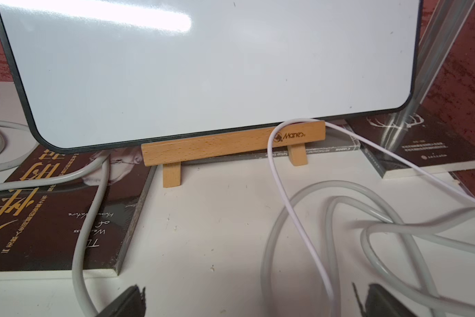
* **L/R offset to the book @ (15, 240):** 20.4 cm left
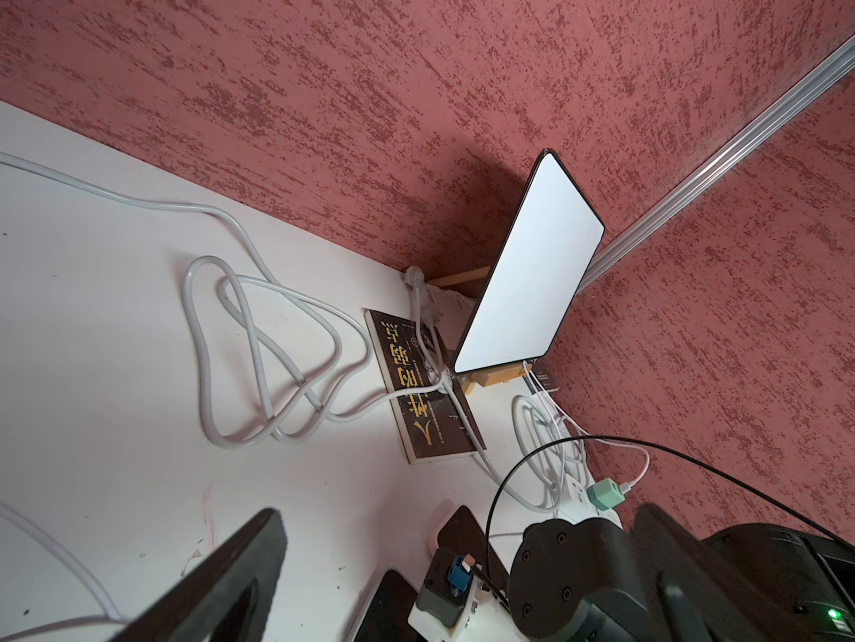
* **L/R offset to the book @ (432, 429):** 3.3 cm left
